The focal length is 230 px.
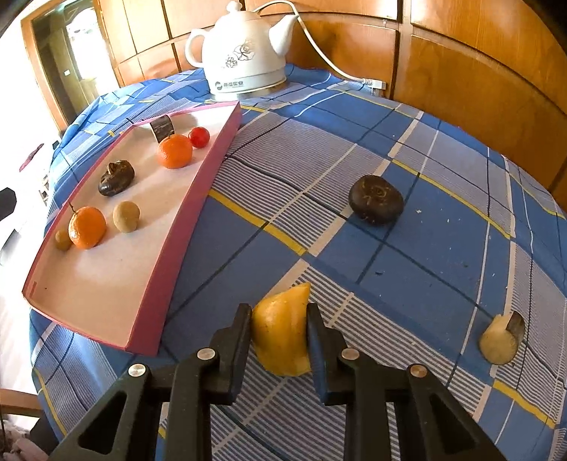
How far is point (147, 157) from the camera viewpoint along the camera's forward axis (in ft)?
0.842

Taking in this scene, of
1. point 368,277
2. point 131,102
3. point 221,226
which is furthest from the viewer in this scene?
point 131,102

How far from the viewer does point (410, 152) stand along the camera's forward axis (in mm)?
236

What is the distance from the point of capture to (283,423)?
91 millimetres

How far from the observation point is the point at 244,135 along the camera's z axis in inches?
10.08

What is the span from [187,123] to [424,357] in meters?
0.372

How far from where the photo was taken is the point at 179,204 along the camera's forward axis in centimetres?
19.1

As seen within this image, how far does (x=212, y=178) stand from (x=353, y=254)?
14.0 centimetres

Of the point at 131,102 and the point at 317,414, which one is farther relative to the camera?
the point at 131,102

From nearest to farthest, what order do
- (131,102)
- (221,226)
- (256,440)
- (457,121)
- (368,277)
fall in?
1. (256,440)
2. (368,277)
3. (221,226)
4. (457,121)
5. (131,102)

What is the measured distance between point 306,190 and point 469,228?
0.164 m

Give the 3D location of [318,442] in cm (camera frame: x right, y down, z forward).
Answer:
(2.0, 11.1, 8.3)

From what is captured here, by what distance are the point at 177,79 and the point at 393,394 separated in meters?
0.866

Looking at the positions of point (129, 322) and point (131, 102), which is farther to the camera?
point (131, 102)

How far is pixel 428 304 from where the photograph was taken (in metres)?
0.131

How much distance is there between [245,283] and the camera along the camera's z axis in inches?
5.72

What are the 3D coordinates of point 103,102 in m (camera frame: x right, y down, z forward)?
(-0.679, -0.514, 0.583)

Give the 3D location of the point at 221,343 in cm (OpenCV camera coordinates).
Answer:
(-2.5, 4.5, 8.2)

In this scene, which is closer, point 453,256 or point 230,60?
point 453,256

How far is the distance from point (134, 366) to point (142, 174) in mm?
238

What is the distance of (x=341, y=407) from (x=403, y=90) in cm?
48.6

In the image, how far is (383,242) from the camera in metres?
0.163

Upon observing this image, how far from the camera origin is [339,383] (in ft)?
0.210
